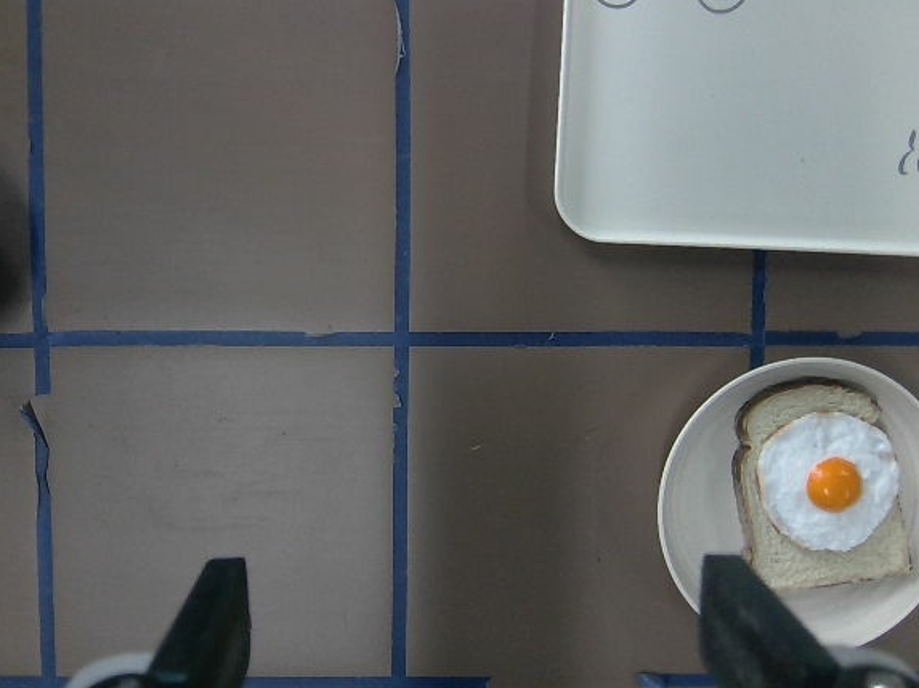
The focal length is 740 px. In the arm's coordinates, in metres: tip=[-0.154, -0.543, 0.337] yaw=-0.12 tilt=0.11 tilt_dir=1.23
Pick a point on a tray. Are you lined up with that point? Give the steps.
Tray: at (738, 80)
Where the gripper would land: (422, 390)
Offset right in the image ~ 0.212 m
Offset up in the image ~ 0.201 m
Image right, in the arm's axes = (cos(yaw), sin(yaw)) = (cos(-0.12), sin(-0.12)) = (0.993, -0.120)
Image up, in the arm's axes = (-sin(yaw), cos(yaw)) = (0.120, 0.993)
Move = offset right * image right + offset up * image up = 0.212 * (0.993, -0.120) + 0.201 * (0.120, 0.993) = (0.235, 0.174) m
Goal = tip + move = (-0.154, -0.543) + (0.235, 0.174) = (0.081, -0.369) m
Length of the move = sqrt(0.235**2 + 0.174**2) = 0.292 m
Lined up (within 0.02 m)? 0.292 >= 0.02, so no
